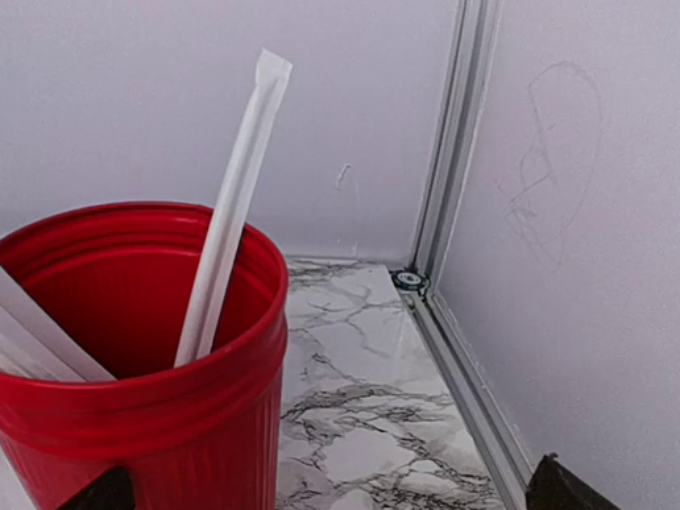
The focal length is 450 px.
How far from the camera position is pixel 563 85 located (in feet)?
1.014

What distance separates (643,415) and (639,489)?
0.148ft

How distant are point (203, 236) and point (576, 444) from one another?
0.280 metres

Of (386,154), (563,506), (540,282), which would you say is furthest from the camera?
(386,154)

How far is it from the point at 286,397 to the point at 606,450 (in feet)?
0.717

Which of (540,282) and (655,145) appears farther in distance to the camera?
(540,282)

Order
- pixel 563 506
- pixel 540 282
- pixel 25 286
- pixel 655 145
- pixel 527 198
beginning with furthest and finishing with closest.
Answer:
pixel 527 198 → pixel 540 282 → pixel 655 145 → pixel 25 286 → pixel 563 506

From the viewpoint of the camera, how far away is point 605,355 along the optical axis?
0.847 ft

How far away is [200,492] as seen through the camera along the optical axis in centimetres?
10.8

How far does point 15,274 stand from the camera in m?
0.132

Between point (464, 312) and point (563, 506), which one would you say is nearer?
point (563, 506)

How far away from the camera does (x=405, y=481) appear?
24.1cm

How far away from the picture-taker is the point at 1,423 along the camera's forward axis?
8.4 centimetres

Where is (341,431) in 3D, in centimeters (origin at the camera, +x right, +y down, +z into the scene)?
(0.2, 11.1, 27.2)

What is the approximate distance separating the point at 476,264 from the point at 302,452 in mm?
272

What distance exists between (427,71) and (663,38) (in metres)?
0.275

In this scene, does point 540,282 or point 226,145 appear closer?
point 540,282

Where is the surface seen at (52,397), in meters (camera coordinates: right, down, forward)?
(-0.059, 0.029, 0.078)

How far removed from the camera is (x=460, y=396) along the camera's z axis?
0.331 metres

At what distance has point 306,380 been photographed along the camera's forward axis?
0.312 metres

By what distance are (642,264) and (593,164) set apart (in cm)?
8.3

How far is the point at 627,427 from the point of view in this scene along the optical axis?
0.749 ft

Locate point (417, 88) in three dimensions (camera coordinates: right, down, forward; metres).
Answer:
(0.082, -0.177, 0.459)
